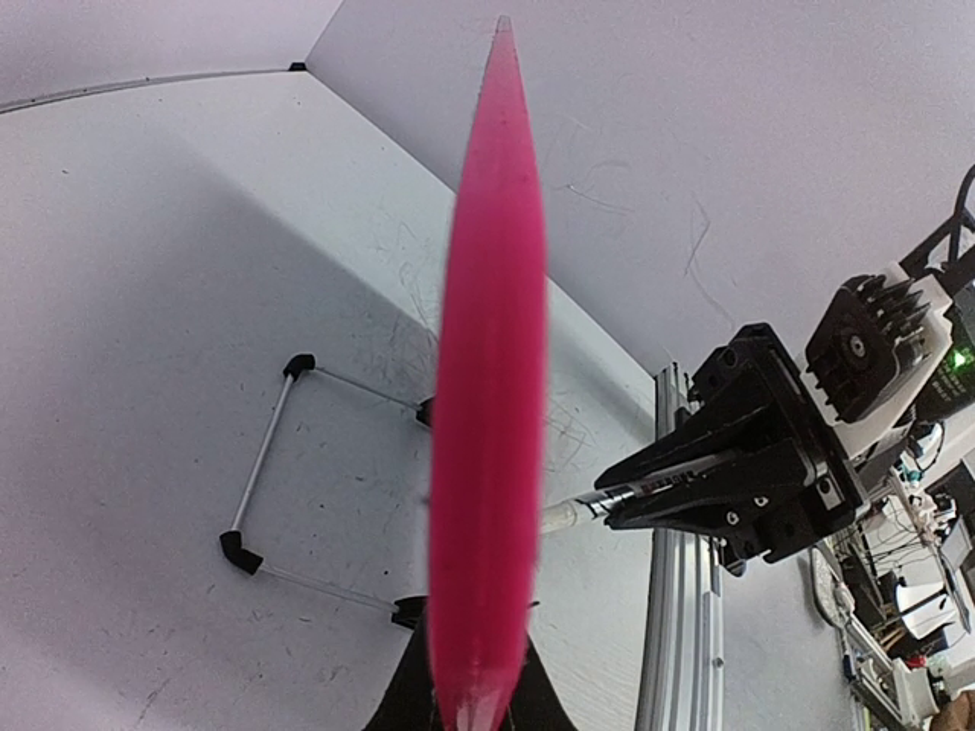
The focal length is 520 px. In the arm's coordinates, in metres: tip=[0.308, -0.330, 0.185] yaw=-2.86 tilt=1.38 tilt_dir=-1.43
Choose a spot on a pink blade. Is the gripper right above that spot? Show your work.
Pink blade: at (485, 494)
Going straight down, the gripper lands at: (246, 711)
Gap right in the picture ≈ -0.030 m, after correcting for the viewing angle (in raw pixels, the point is right of the landing spot)
Gap up in the picture ≈ -0.007 m, after correcting for the viewing angle (in raw pixels, the point is above the landing spot)
Picture right, in the arm's axes = (cos(yaw), sin(yaw)) = (cos(-2.86), sin(-2.86)) = (-0.961, -0.278)
Picture up, in the arm's axes = (-sin(yaw), cos(yaw)) = (0.278, -0.961)
Move = gap right · picture right + gap up · picture up = -0.030 · (-0.961, -0.278) + (-0.007) · (0.278, -0.961) = (0.027, 0.015) m
Target = tip + move = (0.308, -0.330) + (0.027, 0.015) = (0.335, -0.315) m
Distance to move = √(0.027² + 0.015²) = 0.031 m
Lined up (within 0.02 m)? 0.031 ≥ 0.02, so no
